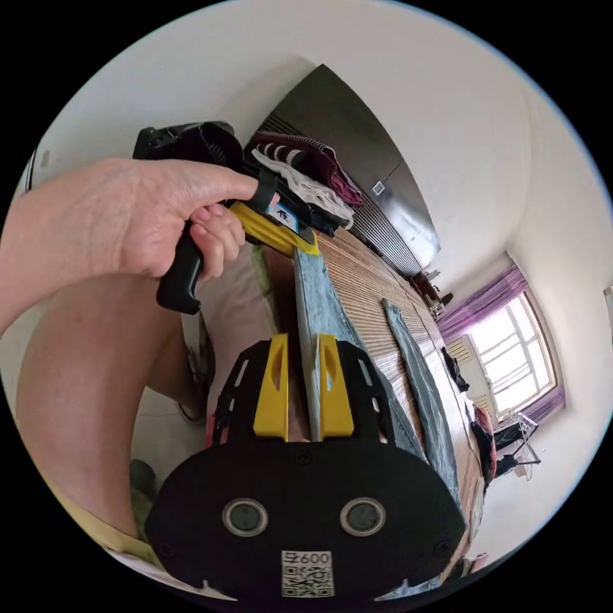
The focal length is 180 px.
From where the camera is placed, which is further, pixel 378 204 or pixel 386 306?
pixel 378 204

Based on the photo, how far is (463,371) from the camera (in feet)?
12.34

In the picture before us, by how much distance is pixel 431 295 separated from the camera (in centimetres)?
268.8

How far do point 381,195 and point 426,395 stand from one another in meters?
1.51

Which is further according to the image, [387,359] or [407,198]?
[407,198]

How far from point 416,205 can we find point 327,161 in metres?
1.55

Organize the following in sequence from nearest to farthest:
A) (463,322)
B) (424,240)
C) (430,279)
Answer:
(424,240), (430,279), (463,322)

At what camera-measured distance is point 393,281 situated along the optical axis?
135.9 cm

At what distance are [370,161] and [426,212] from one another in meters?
1.04

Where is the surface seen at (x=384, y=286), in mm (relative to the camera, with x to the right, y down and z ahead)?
(469, -176, 1037)

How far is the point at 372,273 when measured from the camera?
100.3 centimetres

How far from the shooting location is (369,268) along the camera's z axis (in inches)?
39.69

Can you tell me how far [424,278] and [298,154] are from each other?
3054 millimetres

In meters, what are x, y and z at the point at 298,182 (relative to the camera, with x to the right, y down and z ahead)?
(-0.029, -0.463, 0.537)

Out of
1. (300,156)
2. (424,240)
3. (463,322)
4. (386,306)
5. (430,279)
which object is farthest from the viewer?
(463,322)

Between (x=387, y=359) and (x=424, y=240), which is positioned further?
(x=424, y=240)

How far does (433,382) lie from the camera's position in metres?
0.77

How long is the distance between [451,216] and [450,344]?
12.688ft

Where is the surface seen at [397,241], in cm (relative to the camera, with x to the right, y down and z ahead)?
(104.8, -85.9, 184.5)

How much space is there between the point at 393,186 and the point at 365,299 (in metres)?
1.26

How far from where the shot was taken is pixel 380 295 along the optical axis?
886mm

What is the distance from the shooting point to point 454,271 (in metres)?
3.23

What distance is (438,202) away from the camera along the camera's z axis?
1.53 m
